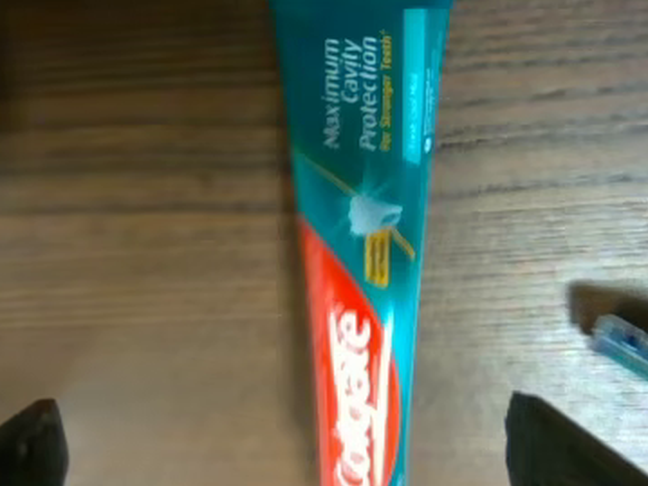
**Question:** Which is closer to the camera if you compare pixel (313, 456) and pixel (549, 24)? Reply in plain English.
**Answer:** That would be pixel (549, 24).

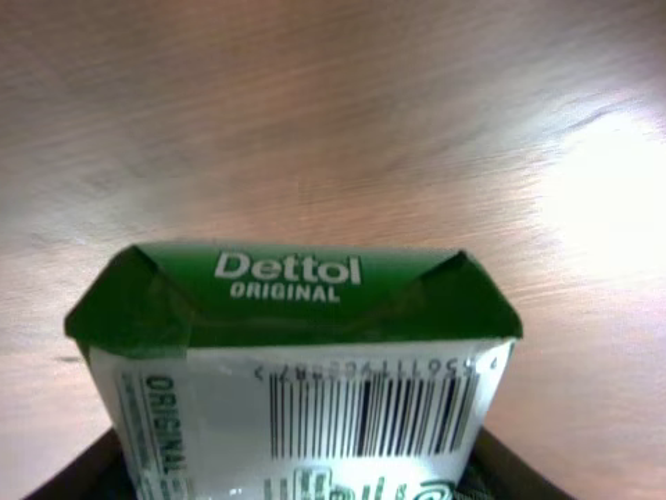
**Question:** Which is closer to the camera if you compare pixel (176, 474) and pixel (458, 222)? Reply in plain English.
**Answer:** That would be pixel (176, 474).

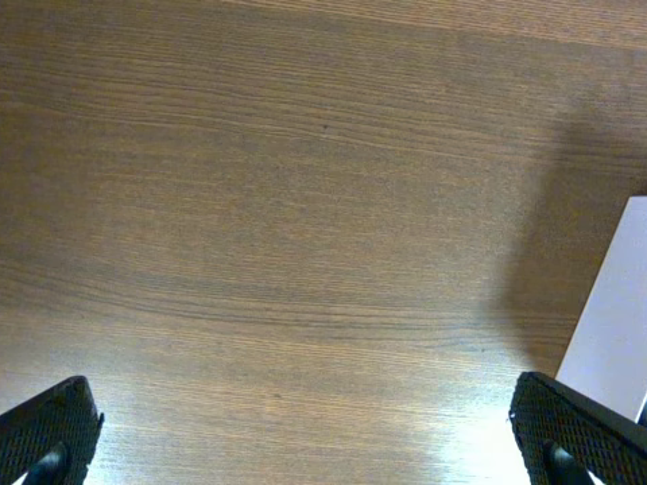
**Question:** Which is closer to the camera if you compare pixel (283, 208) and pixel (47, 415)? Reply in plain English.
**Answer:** That would be pixel (47, 415).

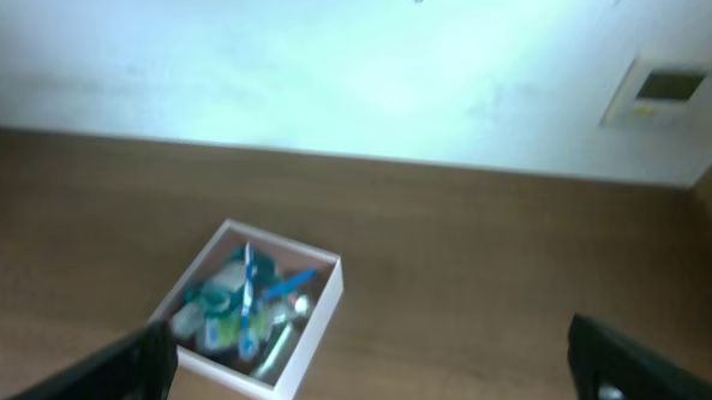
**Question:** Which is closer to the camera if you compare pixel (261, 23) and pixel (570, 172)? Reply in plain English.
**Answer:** That would be pixel (261, 23).

